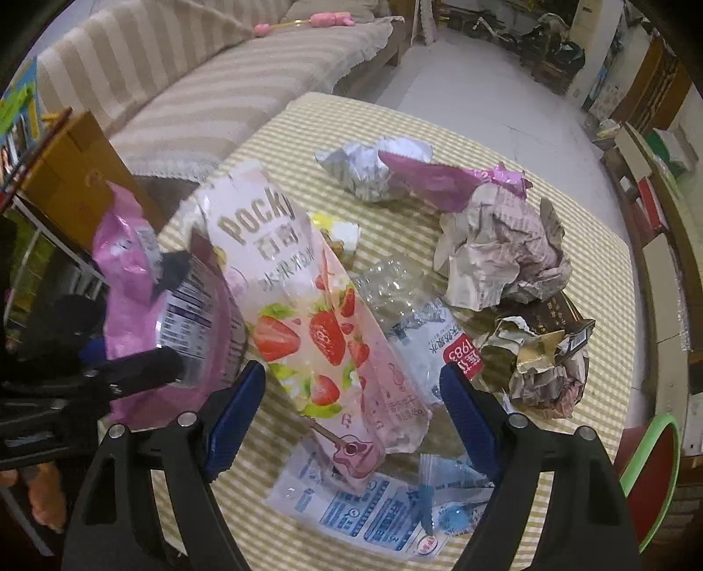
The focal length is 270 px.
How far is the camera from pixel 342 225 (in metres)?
0.20

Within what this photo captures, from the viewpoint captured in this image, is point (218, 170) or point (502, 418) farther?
point (218, 170)

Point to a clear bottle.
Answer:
[395,299]

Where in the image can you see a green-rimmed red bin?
[654,474]

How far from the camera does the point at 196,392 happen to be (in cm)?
11.4

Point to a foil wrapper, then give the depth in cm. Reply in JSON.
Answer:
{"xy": [370, 172], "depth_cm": 18.5}

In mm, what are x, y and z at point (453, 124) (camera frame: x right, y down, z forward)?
(453, -764, 971)

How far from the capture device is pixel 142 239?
0.10m

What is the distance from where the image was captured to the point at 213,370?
0.405ft

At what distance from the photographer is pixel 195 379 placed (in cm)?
11.1

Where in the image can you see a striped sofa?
(219, 74)

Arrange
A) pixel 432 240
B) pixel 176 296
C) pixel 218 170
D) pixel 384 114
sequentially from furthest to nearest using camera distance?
pixel 384 114 → pixel 218 170 → pixel 432 240 → pixel 176 296

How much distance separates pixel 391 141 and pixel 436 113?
3.815ft

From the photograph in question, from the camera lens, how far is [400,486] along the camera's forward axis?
12.7cm

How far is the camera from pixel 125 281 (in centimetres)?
8.6

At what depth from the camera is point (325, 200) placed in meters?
0.21

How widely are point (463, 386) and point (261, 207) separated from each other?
3.90 inches

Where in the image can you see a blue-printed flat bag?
(378, 509)

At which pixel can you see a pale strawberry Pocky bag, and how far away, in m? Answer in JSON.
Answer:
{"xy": [307, 317], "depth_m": 0.096}

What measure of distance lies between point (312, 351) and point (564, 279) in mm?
133

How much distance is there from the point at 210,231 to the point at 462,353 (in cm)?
12.2

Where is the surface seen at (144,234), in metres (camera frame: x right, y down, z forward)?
(-0.098, -0.029, 0.099)

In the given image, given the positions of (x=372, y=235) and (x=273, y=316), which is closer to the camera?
(x=273, y=316)
